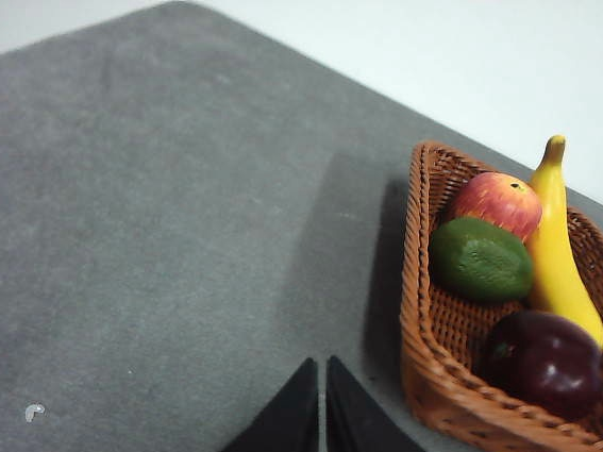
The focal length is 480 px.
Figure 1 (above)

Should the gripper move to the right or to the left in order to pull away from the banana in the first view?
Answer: left
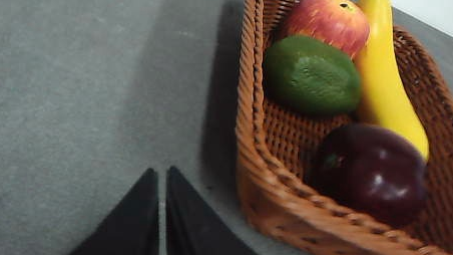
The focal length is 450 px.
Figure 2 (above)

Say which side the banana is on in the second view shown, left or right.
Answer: right
